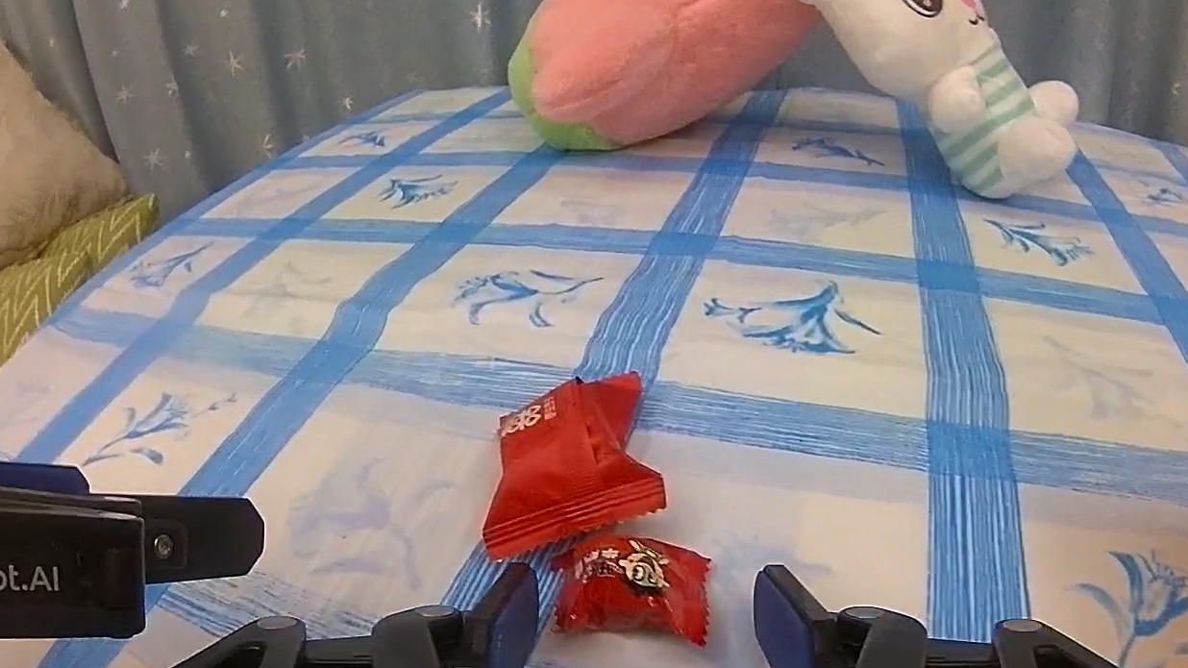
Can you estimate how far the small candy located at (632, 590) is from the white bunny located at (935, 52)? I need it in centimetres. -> About 29.7 centimetres, straight-line.
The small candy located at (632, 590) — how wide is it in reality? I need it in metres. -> Around 0.022 metres across.
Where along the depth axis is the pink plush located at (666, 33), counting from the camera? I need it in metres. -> Close to 0.347 metres.
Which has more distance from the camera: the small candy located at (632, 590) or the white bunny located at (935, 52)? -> The white bunny, by depth.
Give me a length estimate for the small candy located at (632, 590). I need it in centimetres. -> I'd guess 3.4 centimetres.
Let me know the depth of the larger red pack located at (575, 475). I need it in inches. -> I'd say 7.0 inches.
